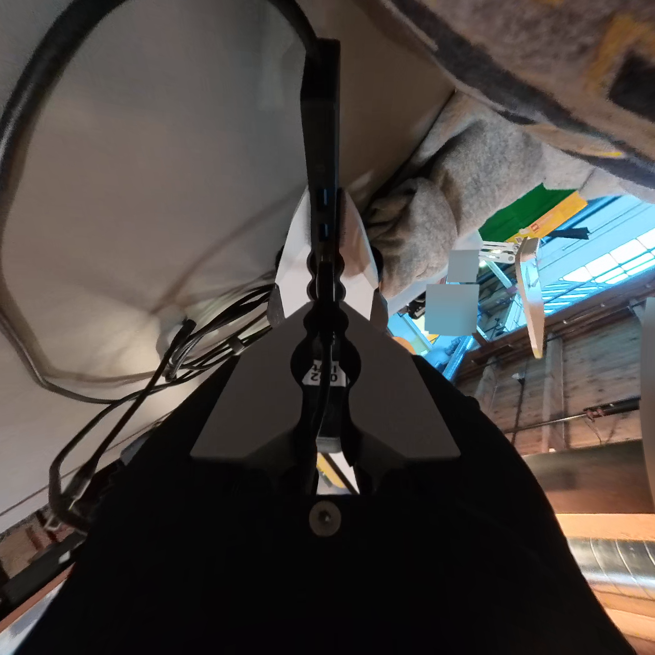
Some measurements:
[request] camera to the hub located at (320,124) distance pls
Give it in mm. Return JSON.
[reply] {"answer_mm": 86}
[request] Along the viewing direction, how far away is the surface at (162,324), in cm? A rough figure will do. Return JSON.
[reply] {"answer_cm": 21}
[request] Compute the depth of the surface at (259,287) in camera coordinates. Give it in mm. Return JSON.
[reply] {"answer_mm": 272}
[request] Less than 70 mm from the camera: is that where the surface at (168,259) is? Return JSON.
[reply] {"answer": false}
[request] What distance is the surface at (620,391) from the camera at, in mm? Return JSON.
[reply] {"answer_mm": 3559}
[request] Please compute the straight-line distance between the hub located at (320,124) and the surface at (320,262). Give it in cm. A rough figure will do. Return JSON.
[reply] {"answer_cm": 6}
